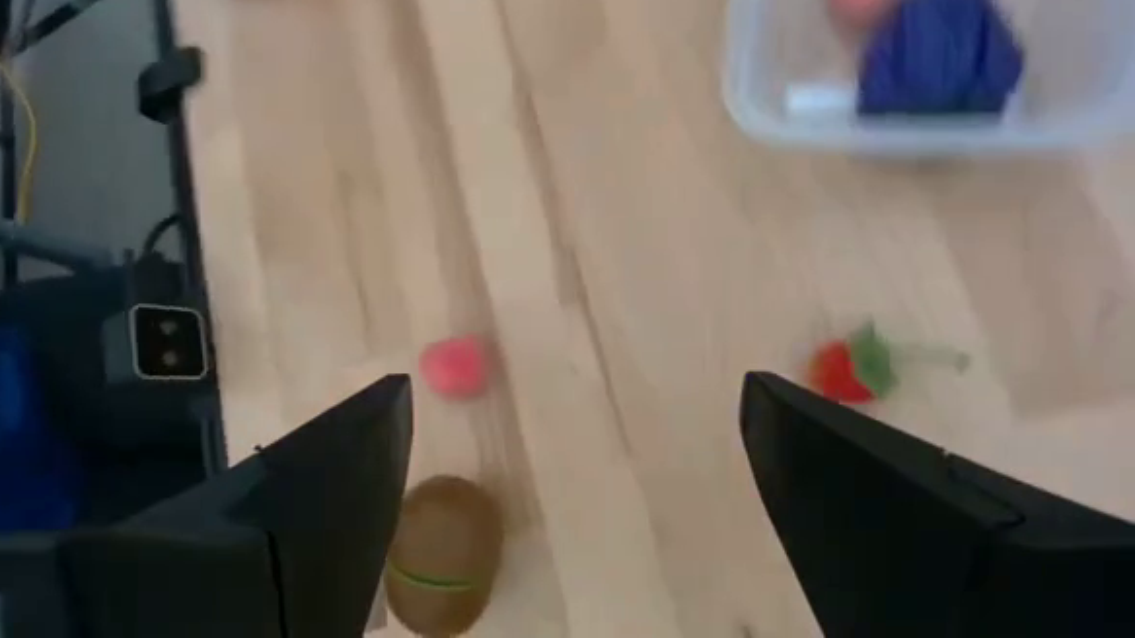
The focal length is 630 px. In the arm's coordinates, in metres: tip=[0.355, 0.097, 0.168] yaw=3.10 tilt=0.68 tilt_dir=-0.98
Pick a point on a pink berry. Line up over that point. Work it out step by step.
Pink berry: at (454, 356)
Spot straight below the gripper: (720, 400)
Error right in the image: about -0.112 m
Error up in the image: about 0.020 m
Image right, in the arm's axes = (cos(yaw), sin(yaw)) = (cos(3.10), sin(3.10)) = (-0.999, 0.042)
Image up, in the arm's axes = (-sin(yaw), cos(yaw)) = (-0.042, -0.999)
Move = error right * image right + error up * image up = -0.112 * (-0.999, 0.042) + 0.020 * (-0.042, -0.999) = (0.111, -0.025) m
Goal = tip + move = (0.355, 0.097) + (0.111, -0.025) = (0.466, 0.072) m
Length of the move = sqrt(0.111^2 + (-0.025)^2) = 0.114 m
Lined up to begin with (within 0.02 m)? 0.114 >= 0.02, so no
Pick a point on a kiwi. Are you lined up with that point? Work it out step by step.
Kiwi: at (444, 553)
Spot straight below the gripper: (720, 400)
Error right in the image: about -0.106 m
Error up in the image: about -0.061 m
Image right, in the arm's axes = (cos(yaw), sin(yaw)) = (cos(3.10), sin(3.10)) = (-0.999, 0.042)
Image up, in the arm's axes = (-sin(yaw), cos(yaw)) = (-0.042, -0.999)
Move = error right * image right + error up * image up = -0.106 * (-0.999, 0.042) + (-0.061) * (-0.042, -0.999) = (0.108, 0.056) m
Goal = tip + move = (0.355, 0.097) + (0.108, 0.056) = (0.463, 0.153) m
Length of the move = sqrt(0.108^2 + 0.056^2) = 0.122 m
Lined up (within 0.02 m)? 0.122 >= 0.02, so no
